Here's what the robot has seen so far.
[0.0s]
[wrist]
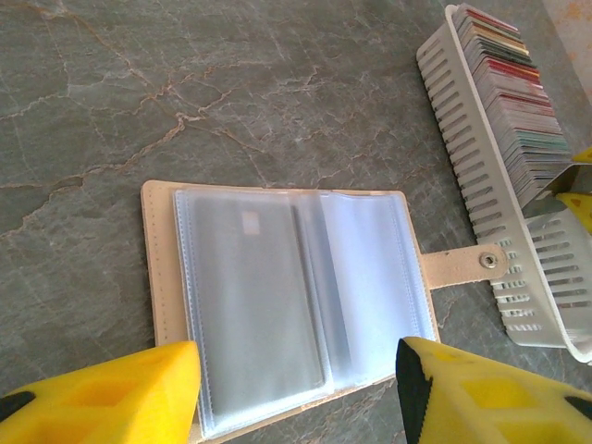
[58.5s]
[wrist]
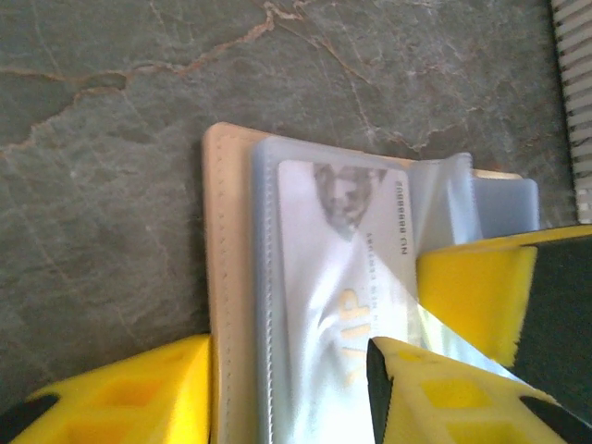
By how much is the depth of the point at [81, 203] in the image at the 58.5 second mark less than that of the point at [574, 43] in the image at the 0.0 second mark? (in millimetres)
531 millimeters
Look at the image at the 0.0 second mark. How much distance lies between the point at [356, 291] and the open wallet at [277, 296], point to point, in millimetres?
47 millimeters
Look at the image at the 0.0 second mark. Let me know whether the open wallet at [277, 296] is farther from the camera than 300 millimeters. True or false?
false
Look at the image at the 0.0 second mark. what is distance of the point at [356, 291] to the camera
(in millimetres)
185 millimeters
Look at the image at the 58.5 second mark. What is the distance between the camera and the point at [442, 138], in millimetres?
159 millimeters
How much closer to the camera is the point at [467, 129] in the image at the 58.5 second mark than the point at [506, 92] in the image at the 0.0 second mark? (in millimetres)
88 millimeters
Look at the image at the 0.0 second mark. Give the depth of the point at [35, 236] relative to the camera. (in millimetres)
128 millimeters
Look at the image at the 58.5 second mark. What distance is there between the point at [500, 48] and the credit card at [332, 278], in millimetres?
175 millimeters
